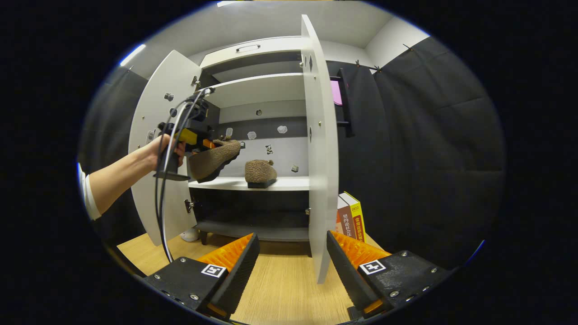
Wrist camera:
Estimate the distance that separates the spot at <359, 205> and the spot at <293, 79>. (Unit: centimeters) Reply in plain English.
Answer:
The direct distance between the spot at <359, 205> and the spot at <293, 79> works out to 61.5 centimeters.
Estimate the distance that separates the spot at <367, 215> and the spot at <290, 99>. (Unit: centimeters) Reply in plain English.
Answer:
The direct distance between the spot at <367, 215> and the spot at <290, 99> works out to 95.4 centimeters.
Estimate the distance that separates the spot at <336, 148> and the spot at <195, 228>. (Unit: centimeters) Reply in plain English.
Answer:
The direct distance between the spot at <336, 148> and the spot at <195, 228> works out to 61.3 centimeters.
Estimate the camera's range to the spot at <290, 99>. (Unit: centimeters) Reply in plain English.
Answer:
The depth of the spot at <290, 99> is 69.7 centimeters.
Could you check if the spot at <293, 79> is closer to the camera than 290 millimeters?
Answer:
nope
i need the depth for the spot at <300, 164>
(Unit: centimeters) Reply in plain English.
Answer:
In camera coordinates, the spot at <300, 164> has a depth of 72.8 centimeters.
